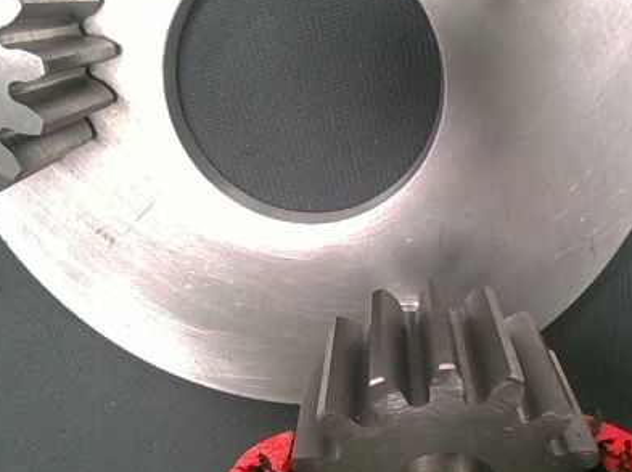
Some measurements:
A string stretched from pixel (460, 4) to pixel (391, 320) would measure 2 in.
The distance from the plate at (566, 190) to pixel (86, 156) is 4 in.
The camera is separated from pixel (325, 118) by 5 in.
The distance from pixel (97, 108) to pixel (595, 278) is 4 in.
Between pixel (595, 278) and pixel (391, 320), the more distant from the lens is pixel (595, 278).
Comparing pixel (97, 108) with pixel (92, 447), the nearer to the camera is pixel (97, 108).
